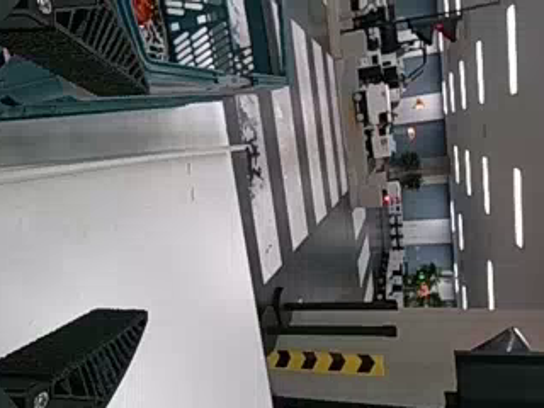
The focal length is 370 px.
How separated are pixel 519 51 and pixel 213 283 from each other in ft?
20.334

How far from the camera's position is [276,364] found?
2516 millimetres

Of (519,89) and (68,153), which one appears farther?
(519,89)

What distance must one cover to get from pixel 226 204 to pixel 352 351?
2.173m

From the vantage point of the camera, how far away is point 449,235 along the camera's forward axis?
12222 millimetres

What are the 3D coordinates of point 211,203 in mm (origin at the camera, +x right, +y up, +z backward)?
(-91, 1, -569)

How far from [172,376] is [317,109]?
445.0 centimetres

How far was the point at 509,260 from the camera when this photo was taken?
6339 mm

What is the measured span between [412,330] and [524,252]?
4094 millimetres

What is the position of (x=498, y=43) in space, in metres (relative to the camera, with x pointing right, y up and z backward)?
(3.822, 2.710, -5.983)

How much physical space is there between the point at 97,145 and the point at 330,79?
5.750 meters

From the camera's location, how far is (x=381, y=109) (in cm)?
697.6

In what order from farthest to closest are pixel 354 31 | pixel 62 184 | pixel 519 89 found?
pixel 354 31, pixel 519 89, pixel 62 184

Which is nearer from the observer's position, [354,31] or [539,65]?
[539,65]

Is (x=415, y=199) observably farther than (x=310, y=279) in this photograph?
Yes

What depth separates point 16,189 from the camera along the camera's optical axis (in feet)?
0.963

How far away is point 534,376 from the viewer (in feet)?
4.586

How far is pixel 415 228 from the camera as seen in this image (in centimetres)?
1261.4

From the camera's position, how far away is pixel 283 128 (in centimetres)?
331.6

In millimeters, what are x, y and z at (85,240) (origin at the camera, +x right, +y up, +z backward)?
(-174, -34, -352)

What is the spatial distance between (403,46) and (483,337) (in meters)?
9.548

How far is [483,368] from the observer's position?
4.833 ft

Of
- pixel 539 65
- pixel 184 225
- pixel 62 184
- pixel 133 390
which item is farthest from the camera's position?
pixel 539 65
